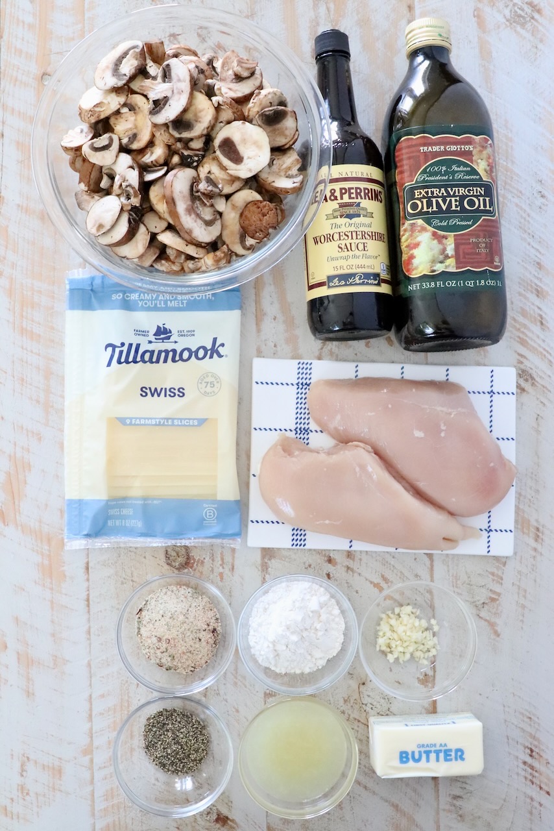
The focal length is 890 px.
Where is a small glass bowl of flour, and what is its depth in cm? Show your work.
Pixel: (298, 634)
Opposite edges: (272, 689), (323, 580)
Span in the image = √((323 - 272)² + (689 - 580)²) = 120 px
Actual span ≈ 9.3 cm
Depth = focal length × actual span / span in the image = 890 × 9.3 / 120 = 69.0 cm
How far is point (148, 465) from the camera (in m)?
0.71
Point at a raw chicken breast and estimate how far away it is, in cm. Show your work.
Pixel: (351, 498)
Opposite edges: (261, 465), (477, 536)
Span in the image = √((477 - 261)² + (536 - 465)²) = 227 px
Actual span ≈ 17.8 cm
Depth = focal length × actual span / span in the image = 890 × 17.8 / 227 = 69.8 cm
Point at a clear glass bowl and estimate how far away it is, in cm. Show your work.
Pixel: (302, 677)
Opposite edges: (249, 670), (355, 617)
Span in the image = √((355 - 249)² + (670 - 617)²) = 119 px
Actual span ≈ 9.4 cm
Depth = focal length × actual span / span in the image = 890 × 9.4 / 119 = 70.3 cm
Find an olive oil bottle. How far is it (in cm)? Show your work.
Pixel: (441, 202)
Opposite edges: (429, 17), (451, 349)
Span in the image = √((451 - 429)² + (349 - 17)²) = 333 px
Actual span ≈ 24.3 cm
Depth = focal length × actual span / span in the image = 890 × 24.3 / 333 = 64.9 cm
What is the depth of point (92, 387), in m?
0.71
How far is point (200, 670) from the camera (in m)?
0.70
